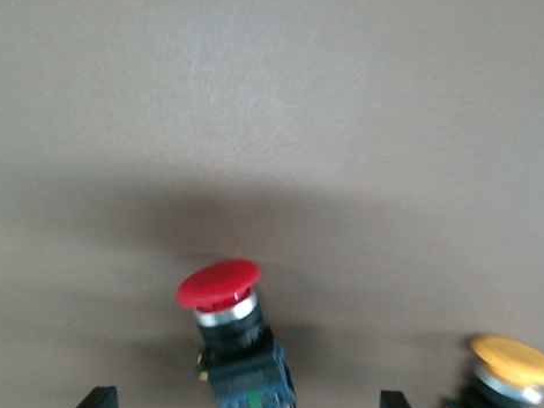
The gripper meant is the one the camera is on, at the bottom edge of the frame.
Q1. How far ahead, along the approach direction, is the orange-yellow button near (512, 361) from the gripper fingers?
A1. 5.5 cm.

Q2. Question for the scene: gripper goes 2 cm ahead in its facing direction — is the red-capped button near (216, 288) still beyond it? Answer yes or no.
A2. Yes.

Q3. The red-capped button near (216, 288): lateral and vertical shift needed to align the TCP?
A3. Left by 1.7 cm, up by 3.4 cm.

